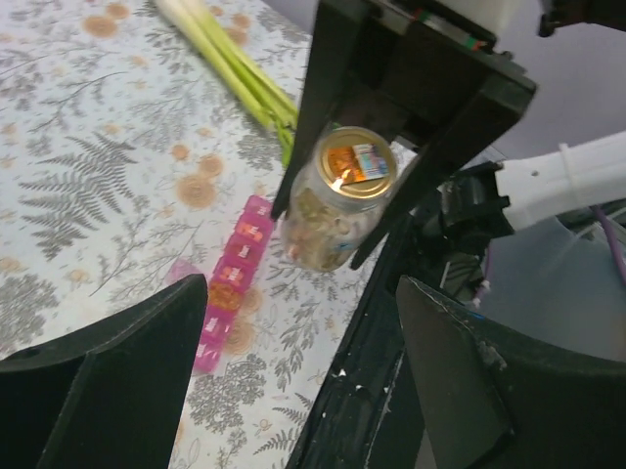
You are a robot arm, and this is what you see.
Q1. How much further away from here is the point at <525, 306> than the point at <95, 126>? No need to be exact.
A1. Looks like 13 cm.

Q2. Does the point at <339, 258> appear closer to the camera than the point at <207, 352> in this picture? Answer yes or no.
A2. Yes

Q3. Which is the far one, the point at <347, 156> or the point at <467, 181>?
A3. That would be the point at <467, 181>.

